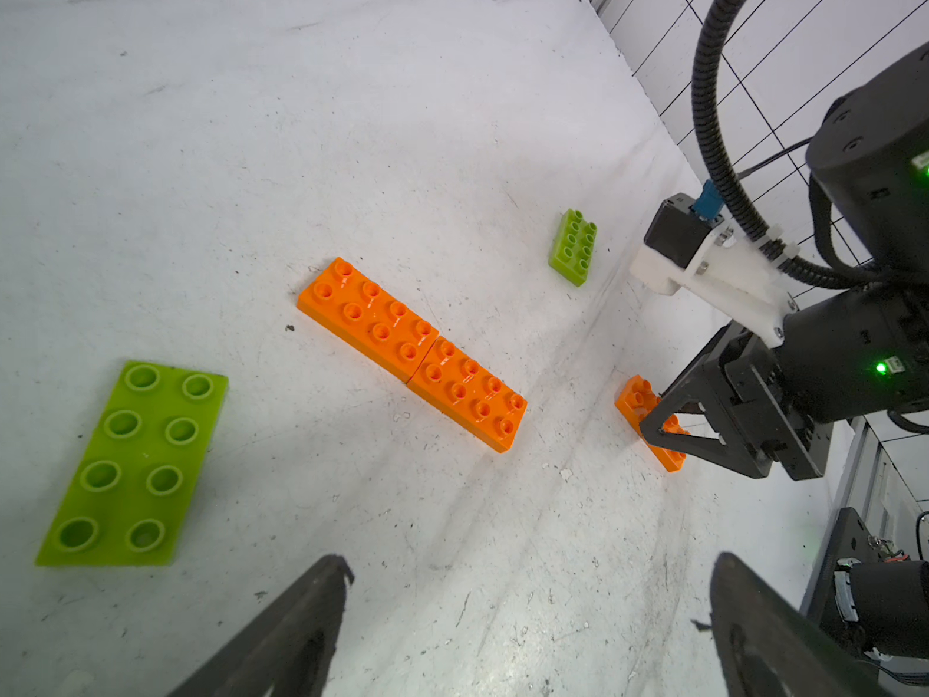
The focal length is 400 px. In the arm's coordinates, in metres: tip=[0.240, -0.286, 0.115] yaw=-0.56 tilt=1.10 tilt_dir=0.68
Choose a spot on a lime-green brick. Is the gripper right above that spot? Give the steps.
Lime-green brick: pixel (135, 468)
Spot straight below the gripper: (384, 580)
Gap right in the image ≈ -0.092 m
Gap up in the image ≈ 0.030 m
Image right, in the arm's axes = (cos(yaw), sin(yaw)) = (cos(-0.56), sin(-0.56)) = (0.847, -0.531)
Image up, in the arm's axes = (-sin(yaw), cos(yaw)) = (0.531, 0.847)
Move = gap right * image right + gap up * image up = -0.092 * (0.847, -0.531) + 0.030 * (0.531, 0.847) = (-0.062, 0.074) m
Target = tip + move = (0.240, -0.286) + (-0.062, 0.074) = (0.178, -0.212) m
Length of the move = sqrt((-0.062)^2 + 0.074^2) = 0.097 m
Lined up (within 0.02 m)? 0.097 >= 0.02, so no
